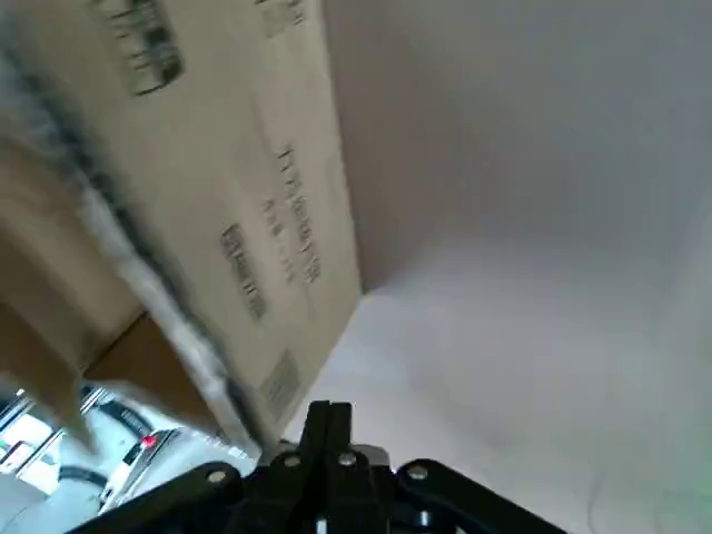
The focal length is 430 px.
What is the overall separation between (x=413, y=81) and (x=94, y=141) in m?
0.206

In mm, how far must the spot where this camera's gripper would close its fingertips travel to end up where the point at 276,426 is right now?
223

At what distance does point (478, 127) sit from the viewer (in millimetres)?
297

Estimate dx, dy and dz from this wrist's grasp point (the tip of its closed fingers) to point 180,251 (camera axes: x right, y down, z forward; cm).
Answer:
(-8.3, -6.3, 6.7)

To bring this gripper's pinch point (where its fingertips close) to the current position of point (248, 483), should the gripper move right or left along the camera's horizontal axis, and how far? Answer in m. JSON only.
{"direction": "left", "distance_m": 0.019}

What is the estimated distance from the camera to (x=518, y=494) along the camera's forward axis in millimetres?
644

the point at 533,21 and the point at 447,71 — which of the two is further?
the point at 447,71

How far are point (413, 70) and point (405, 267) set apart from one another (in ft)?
0.613

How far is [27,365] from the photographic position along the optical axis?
0.405 metres

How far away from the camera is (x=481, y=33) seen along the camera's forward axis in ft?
0.846

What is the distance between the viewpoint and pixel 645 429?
42.5cm

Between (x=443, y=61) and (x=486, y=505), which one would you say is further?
(x=443, y=61)

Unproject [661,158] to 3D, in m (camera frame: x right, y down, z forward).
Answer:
(0.185, -0.067, 0.260)

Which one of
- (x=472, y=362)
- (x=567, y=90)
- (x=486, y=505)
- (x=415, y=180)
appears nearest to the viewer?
(x=486, y=505)

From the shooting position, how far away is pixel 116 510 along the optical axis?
0.297 ft

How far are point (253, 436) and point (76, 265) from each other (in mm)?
246

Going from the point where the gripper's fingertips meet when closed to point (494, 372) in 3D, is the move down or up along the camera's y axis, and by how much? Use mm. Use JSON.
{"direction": "down", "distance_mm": 58}

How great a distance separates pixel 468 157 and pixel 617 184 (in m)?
0.099

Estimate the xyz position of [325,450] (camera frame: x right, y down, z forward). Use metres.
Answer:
(-0.009, 0.050, 0.118)

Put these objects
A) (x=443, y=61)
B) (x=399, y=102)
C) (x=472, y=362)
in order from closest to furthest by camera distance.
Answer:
(x=443, y=61) → (x=399, y=102) → (x=472, y=362)

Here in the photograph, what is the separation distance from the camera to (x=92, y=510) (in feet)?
2.249

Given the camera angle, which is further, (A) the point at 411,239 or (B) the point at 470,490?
(A) the point at 411,239

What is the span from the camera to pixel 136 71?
7.05 inches

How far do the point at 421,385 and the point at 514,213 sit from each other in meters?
0.298

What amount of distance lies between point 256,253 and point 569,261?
238mm

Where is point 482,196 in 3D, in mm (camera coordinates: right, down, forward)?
(96, -56, 332)

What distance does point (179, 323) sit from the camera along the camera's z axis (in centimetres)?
23.6
